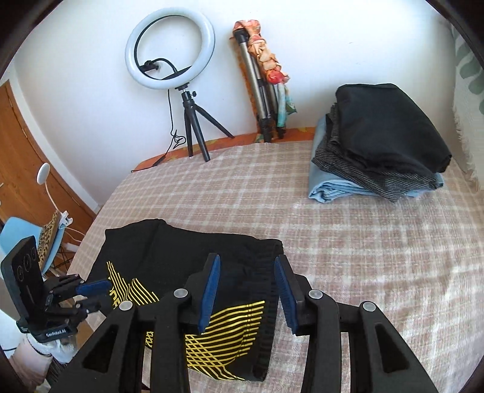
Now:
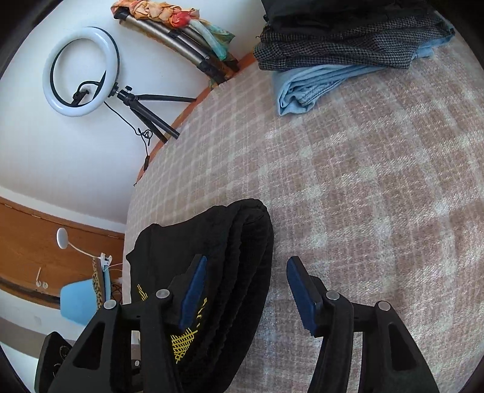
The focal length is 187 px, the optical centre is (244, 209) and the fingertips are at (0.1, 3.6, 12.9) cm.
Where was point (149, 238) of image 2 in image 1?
[154, 230]
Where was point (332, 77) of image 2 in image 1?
[349, 189]
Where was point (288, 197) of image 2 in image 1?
[297, 249]
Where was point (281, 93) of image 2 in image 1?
[317, 186]
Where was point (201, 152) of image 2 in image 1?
[231, 187]
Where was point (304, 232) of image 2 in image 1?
[301, 271]
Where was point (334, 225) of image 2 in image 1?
[320, 272]
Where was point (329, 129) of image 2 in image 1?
[334, 220]
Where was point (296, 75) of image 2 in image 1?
[332, 180]
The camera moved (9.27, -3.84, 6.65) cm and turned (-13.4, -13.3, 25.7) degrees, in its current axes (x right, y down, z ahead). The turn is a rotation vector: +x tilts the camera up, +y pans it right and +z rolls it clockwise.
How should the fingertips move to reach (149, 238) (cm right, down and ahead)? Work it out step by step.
Same point in image 1: (154, 230)
Lens distortion: significant, but it mostly cancels in the depth
Without the rotation = (154, 230) rotated by (13.4, 13.3, -25.7) degrees = (210, 212)
Parallax in x = 210 - 149 = 61 px
Pixels from centre = 210 - 244 = -34 px
Depth = (focal length * move right - pixels from centre * move ahead) / parallax = (187 * 9.27 - (-34) * 6.65) / 61 = (1733.49 - (-226.1)) / 61 = 1959.59 / 61 = 32.1 cm
Right of the camera: about -18.2 cm
Down from the camera: about 5.5 cm
Offset = (right, down, depth) - fingertips = (-18.2, 5.5, 32.1) - (0.1, 3.6, 12.9) = (-18.3, 1.9, 19.2) cm
Would the fingertips close on that exact spot? no
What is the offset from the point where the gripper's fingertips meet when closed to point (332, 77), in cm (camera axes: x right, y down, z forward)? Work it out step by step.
Same point in image 1: (349, 189)
Lens distortion: significant, but it mostly cancels in the depth
Without the rotation = (349, 189) rotated by (13.4, 13.3, -25.7) degrees = (392, 67)
Parallax in x = 392 - 332 = 60 px
Pixels from centre = 392 - 244 = 148 px
Depth = (focal length * move right - pixels from centre * move ahead) / parallax = (187 * 9.27 - 148 * 6.65) / 60 = (1733.49 - 984.2) / 60 = 749.29 / 60 = 12.5 cm
Right of the camera: about 8.1 cm
Down from the camera: about -12.2 cm
Offset = (right, down, depth) - fingertips = (8.1, -12.2, 12.5) - (0.1, 3.6, 12.9) = (8.0, -15.8, -0.4) cm
Would the fingertips close on that exact spot? no
